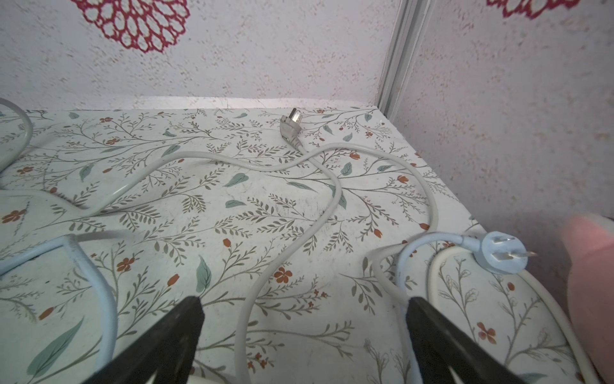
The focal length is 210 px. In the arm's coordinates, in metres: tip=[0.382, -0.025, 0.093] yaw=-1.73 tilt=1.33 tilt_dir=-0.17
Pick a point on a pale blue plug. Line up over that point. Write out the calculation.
Pale blue plug: pixel (501, 252)
Going straight down, the gripper lands at: (300, 363)
Error right in the picture ≈ 0.181 m
Error up in the picture ≈ 0.076 m
Picture right, in the arm's axes = (cos(yaw), sin(yaw)) = (cos(-1.73), sin(-1.73)) = (-0.159, -0.987)
Picture up, in the arm's axes = (-sin(yaw), cos(yaw)) = (0.987, -0.159)
Move = error right × picture right + error up × picture up = 0.181 × (-0.159, -0.987) + 0.076 × (0.987, -0.159) = (0.046, -0.191) m
Goal = tip + move = (0.382, -0.025) + (0.046, -0.191) = (0.428, -0.216) m
Length of the move = √(0.046² + (-0.191)²) = 0.196 m
Lined up before moving (within 0.02 m)? 0.196 ≥ 0.02, so no
